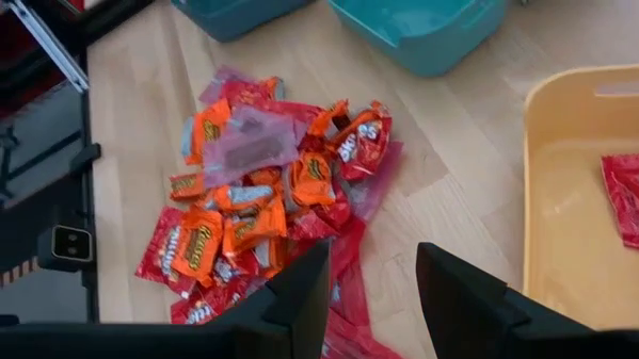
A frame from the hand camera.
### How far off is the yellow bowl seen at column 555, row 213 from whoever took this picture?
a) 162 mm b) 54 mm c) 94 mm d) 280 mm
d

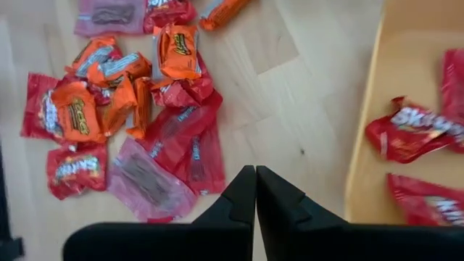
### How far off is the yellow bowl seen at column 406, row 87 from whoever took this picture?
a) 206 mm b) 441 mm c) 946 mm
a

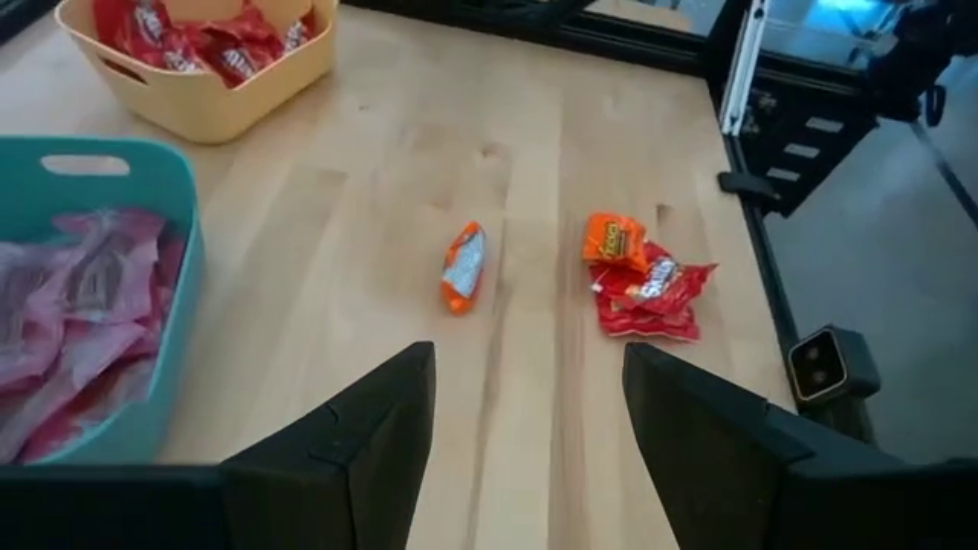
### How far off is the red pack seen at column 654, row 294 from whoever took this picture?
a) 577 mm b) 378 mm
b

